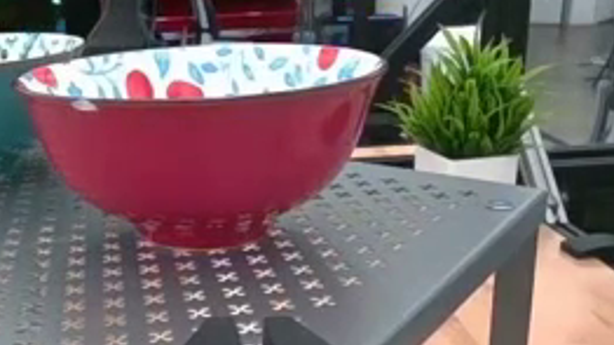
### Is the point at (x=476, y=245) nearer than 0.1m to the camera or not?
No.

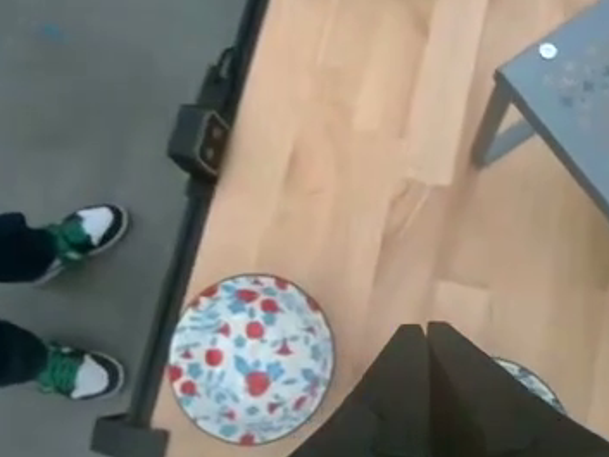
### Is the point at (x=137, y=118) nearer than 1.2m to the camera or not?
No.

